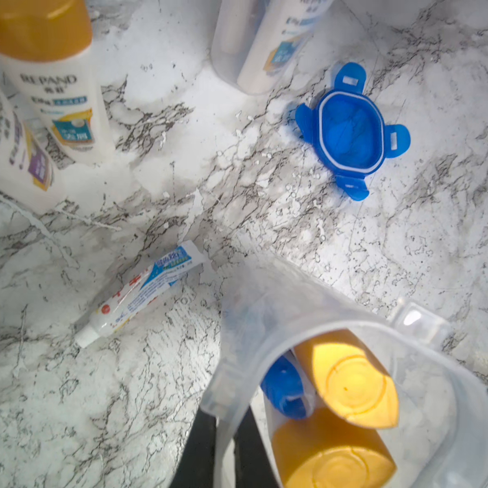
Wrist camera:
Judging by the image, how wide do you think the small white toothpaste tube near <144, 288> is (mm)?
Around 22 mm across.

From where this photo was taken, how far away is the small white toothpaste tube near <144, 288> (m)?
The camera is 0.193 m from the small white toothpaste tube near <144, 288>.

